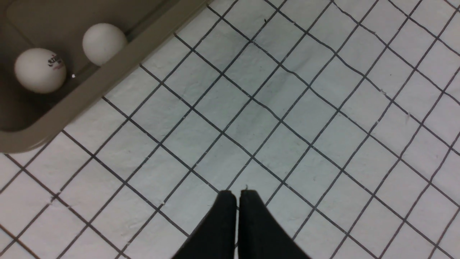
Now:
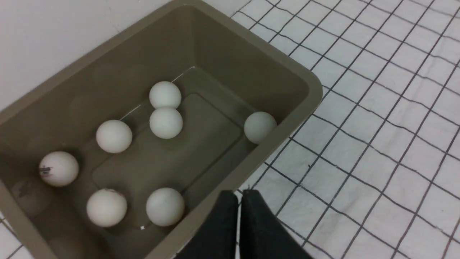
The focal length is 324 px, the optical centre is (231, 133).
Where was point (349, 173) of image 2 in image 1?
[306, 31]
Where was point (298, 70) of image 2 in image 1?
out of view
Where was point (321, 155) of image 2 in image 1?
[279, 9]
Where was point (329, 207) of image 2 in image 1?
[280, 66]
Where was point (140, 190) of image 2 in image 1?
[68, 35]
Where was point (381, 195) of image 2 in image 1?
[335, 55]
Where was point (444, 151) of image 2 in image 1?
[407, 15]
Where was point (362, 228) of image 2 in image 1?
[309, 89]
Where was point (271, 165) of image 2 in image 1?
[224, 17]
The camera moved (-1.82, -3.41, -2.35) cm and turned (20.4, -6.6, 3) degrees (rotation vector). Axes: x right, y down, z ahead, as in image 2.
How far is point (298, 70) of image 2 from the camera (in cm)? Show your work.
Same point in image 1: out of view, so can't triangulate
Depth ≈ 35.1 cm
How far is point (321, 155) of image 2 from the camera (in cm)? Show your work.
Same point in image 1: (279, 9)
Lens distortion: small
Corrected for the turn = (279, 9) rotated by (-20.4, 6.6, -3) degrees = (310, 126)
Parallax in y = 126 - 155 = -29 px
Pixels from centre = 126 - 133 = -7 px
Depth = (focal length × move down - pixels from centre × move ahead) / parallax = (324 × (-3.41) - (-7) × (-2.35)) / (-29) = (-1104.84 - 16.45) / (-29) = -1121.29 / (-29) = 38.7 cm
